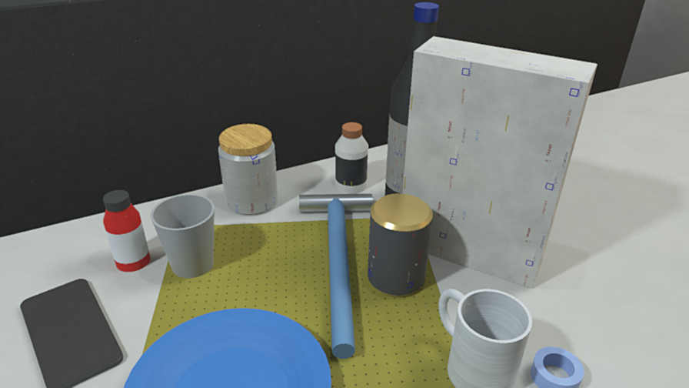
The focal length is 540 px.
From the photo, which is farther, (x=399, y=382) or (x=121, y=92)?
(x=121, y=92)

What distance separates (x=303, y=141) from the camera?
1.16m

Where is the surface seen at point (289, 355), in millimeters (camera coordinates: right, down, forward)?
(-60, 175, 587)

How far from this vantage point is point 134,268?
0.71 metres

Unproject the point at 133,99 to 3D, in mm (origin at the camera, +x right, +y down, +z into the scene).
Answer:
(-370, -165, 949)

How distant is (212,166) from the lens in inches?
42.83

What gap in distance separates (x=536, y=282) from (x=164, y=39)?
706mm

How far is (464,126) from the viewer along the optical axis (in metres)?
0.62

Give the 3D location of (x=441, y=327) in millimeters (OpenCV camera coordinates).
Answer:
(113, 156, 634)

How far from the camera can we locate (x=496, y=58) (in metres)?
0.59

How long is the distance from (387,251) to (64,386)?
1.214 feet

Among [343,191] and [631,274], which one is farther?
[343,191]

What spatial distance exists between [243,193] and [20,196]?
447 mm

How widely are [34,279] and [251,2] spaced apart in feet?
1.87

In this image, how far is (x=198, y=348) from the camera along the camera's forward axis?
59.5cm

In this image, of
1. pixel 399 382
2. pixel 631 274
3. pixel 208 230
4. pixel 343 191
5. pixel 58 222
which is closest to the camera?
pixel 399 382

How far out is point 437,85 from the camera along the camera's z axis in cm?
61.5

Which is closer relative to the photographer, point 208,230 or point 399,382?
point 399,382

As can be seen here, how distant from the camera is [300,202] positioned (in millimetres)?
806

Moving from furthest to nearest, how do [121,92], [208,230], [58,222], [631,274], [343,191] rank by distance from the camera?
[58,222] → [121,92] → [343,191] → [631,274] → [208,230]

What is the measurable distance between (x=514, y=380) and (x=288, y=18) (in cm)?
73.9

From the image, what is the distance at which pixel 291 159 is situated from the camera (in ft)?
3.83

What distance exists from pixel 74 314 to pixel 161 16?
1.677 ft
